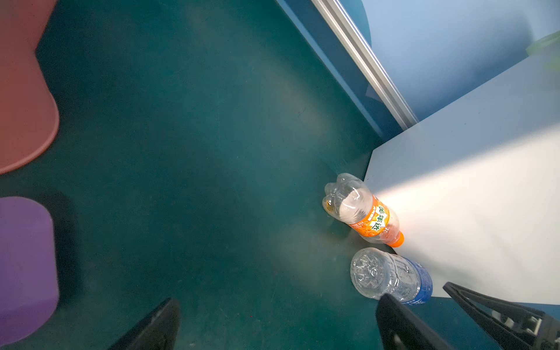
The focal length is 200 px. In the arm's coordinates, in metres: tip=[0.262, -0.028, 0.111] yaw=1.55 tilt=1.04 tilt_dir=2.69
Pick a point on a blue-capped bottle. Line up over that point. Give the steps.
Blue-capped bottle: at (383, 272)
Spot straight below the gripper: (207, 293)
Offset right in the image ~ 0.198 m
Offset up in the image ~ 0.017 m
Image right, in the arm's axes = (cos(yaw), sin(yaw)) = (cos(1.55), sin(1.55)) = (0.021, 1.000)
Image up, in the arm's axes = (-sin(yaw), cos(yaw)) = (-1.000, 0.021)
Move = offset right * image right + offset up * image up = 0.198 * (0.021, 1.000) + 0.017 * (-1.000, 0.021) = (-0.013, 0.198) m
New position = tip + move = (0.262, -0.028) + (-0.013, 0.198) = (0.249, 0.170) m
Length of the move = sqrt((-0.013)**2 + 0.198**2) = 0.198 m
Lined up before the move (within 0.02 m)? 0.198 >= 0.02, so no
